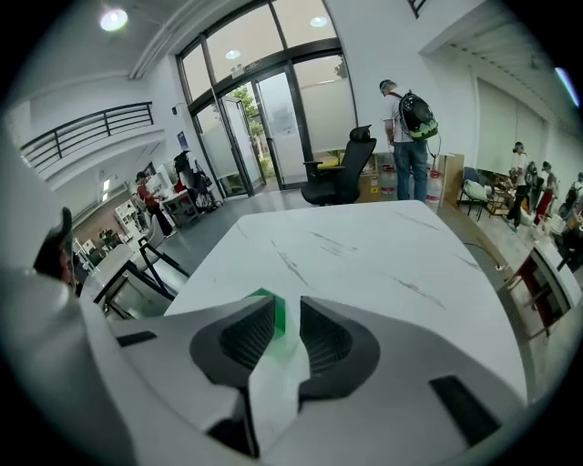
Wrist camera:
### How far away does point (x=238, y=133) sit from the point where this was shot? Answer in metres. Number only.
2.657

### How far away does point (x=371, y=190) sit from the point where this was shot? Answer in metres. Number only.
1.579

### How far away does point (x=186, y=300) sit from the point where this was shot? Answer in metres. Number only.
0.263

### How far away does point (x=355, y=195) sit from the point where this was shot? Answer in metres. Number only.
1.253

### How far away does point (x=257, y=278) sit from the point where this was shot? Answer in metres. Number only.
0.288

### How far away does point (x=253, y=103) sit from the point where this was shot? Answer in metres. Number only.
2.279

